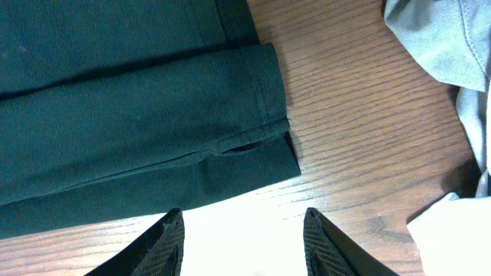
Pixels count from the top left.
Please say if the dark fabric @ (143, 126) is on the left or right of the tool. left
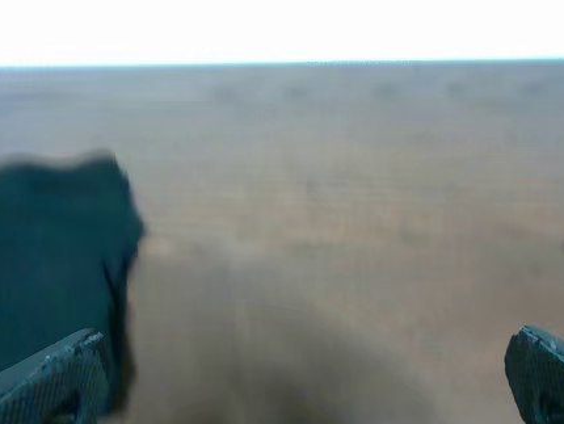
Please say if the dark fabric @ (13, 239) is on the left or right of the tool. left
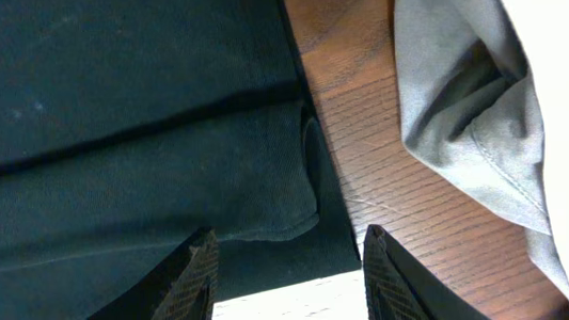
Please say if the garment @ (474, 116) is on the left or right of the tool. right
